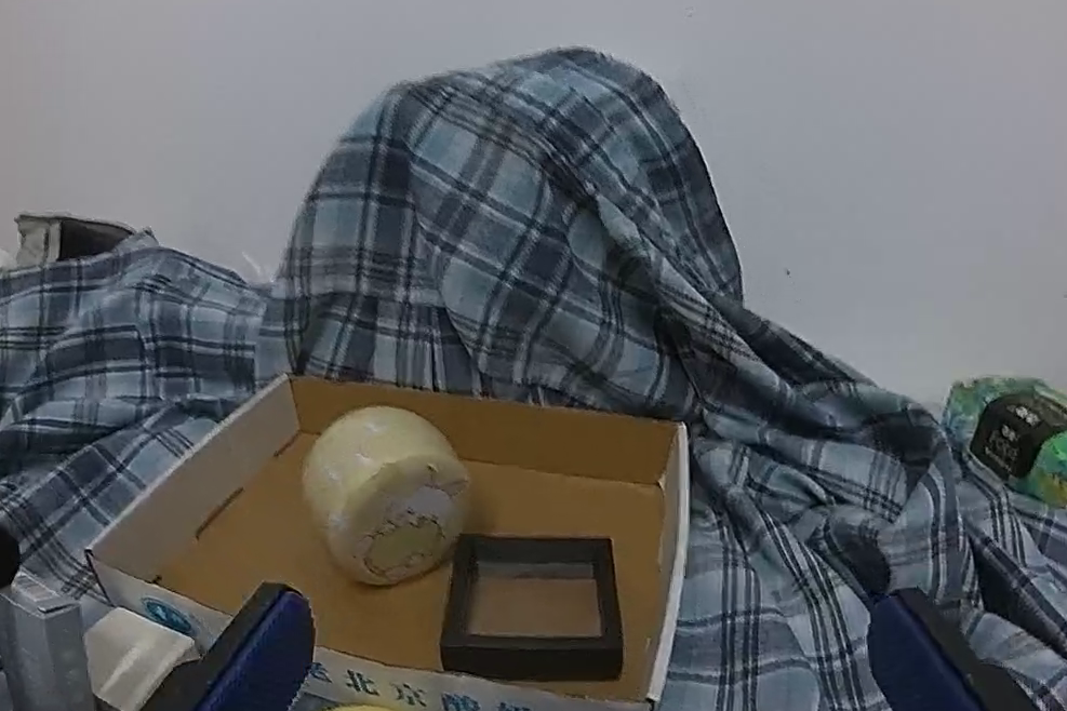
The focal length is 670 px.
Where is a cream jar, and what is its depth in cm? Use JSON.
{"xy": [386, 494], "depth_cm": 25.9}
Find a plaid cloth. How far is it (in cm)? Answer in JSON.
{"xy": [805, 564], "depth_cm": 28.7}
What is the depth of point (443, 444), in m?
0.280
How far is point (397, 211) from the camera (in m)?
0.346
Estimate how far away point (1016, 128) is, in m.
0.388
